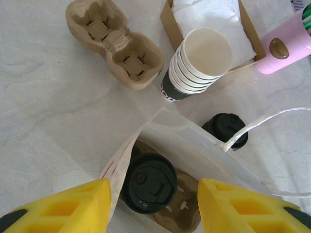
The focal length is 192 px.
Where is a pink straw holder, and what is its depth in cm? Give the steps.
Pixel: (287, 46)
Edges: (273, 29), (297, 61)
Apparent size = √((297 − 273)² + (61 − 29)²) = 40 px
Actual size ≈ 9.9 cm
Depth = focal length × actual size ÷ apparent size = 192 × 9.9 ÷ 40 = 47.5 cm
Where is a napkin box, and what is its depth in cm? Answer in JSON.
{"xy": [213, 20], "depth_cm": 50.8}
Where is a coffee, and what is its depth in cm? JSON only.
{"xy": [148, 183], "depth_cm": 27.2}
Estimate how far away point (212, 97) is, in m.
0.496
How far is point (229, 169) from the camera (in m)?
0.218
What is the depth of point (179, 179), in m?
0.388
